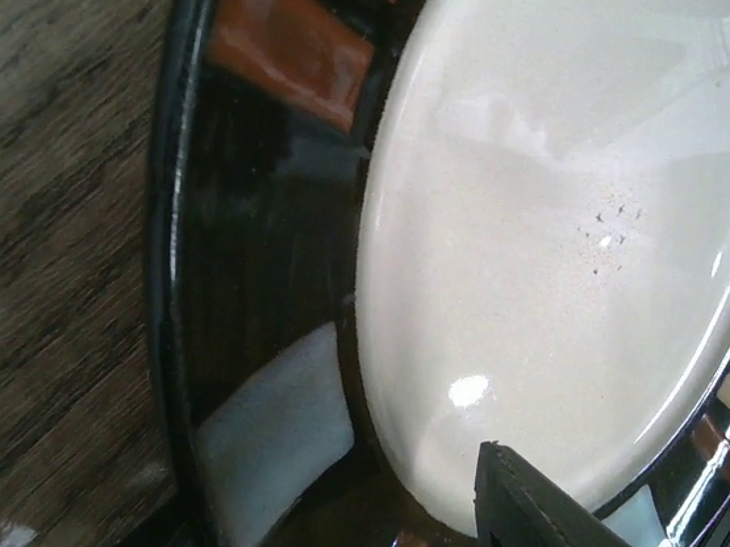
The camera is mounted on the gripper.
What's the range from the camera to point (462, 297)? Round it. Tell me briefly. -> Approximately 10 cm.
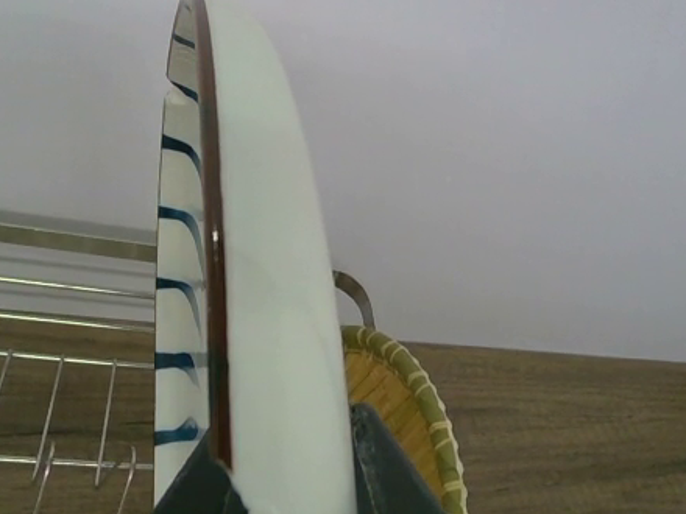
What's the range from the camera to point (501, 31)? Round it. Tell me briefly. -> Approximately 27 cm.
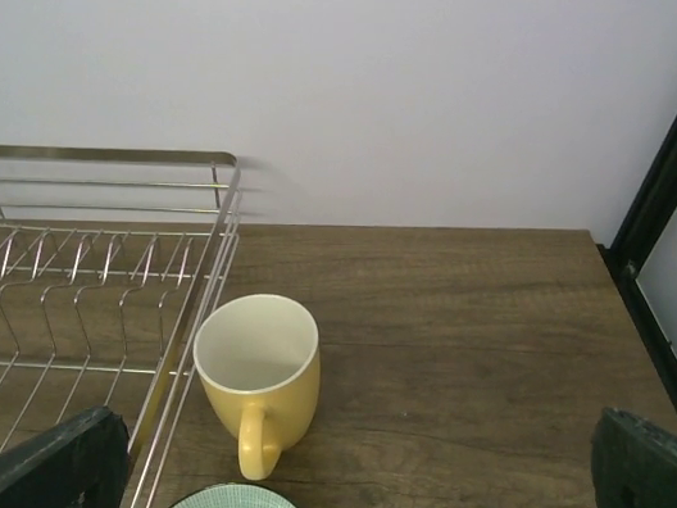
What's the range from the camera to point (614, 237)? Round it. Tell me briefly. -> Approximately 57 cm.
